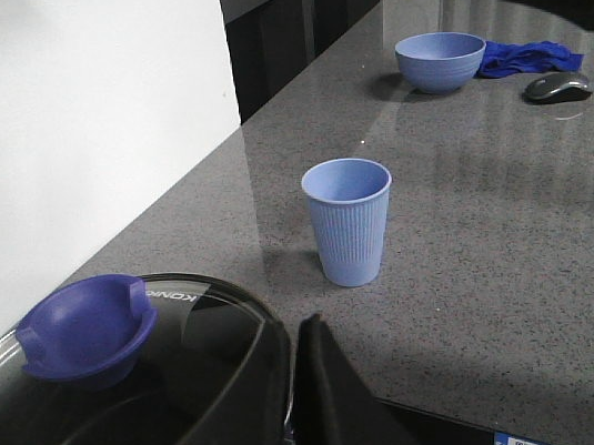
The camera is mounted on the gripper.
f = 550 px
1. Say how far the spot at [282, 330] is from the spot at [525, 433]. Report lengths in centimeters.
They're about 35.4 centimeters apart.
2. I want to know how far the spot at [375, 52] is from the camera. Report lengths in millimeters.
The spot at [375, 52] sits about 1140 millimeters away.
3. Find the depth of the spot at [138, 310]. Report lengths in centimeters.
About 25.3 centimeters.
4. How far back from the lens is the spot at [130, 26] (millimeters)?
It's roughly 612 millimeters from the lens.
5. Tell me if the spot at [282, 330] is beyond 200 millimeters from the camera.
No
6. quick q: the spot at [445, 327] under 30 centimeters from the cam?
No
